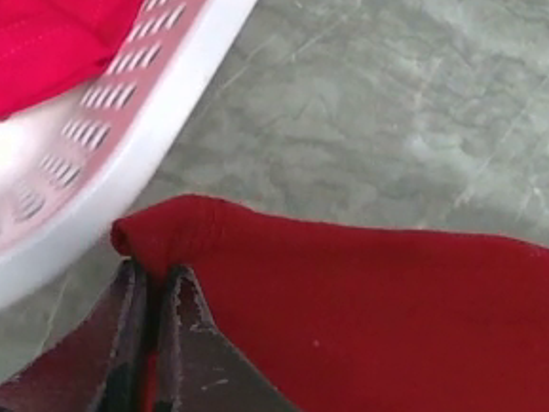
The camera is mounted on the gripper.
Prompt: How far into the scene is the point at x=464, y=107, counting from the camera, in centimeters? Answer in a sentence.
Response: From the viewpoint of this photo, the point at x=464, y=107 is 28.0 cm away.

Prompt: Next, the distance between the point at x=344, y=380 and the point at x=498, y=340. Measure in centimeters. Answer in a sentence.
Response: Taking depth into account, the point at x=344, y=380 and the point at x=498, y=340 are 5.8 cm apart.

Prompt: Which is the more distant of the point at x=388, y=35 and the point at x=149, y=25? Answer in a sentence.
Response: Of the pair the point at x=388, y=35 and the point at x=149, y=25, the one farther out is the point at x=388, y=35.

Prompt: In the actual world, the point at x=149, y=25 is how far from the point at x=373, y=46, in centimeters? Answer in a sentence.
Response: The segment joining the point at x=149, y=25 and the point at x=373, y=46 has a length of 9.9 cm.

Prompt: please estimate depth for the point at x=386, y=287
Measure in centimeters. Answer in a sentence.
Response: From the viewpoint of this photo, the point at x=386, y=287 is 24.6 cm away.

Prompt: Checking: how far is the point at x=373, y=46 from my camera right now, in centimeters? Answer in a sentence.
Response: The point at x=373, y=46 is at a depth of 26.8 cm.

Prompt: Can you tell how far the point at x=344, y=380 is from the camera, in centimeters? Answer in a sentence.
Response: The picture puts the point at x=344, y=380 at a depth of 24.4 cm.

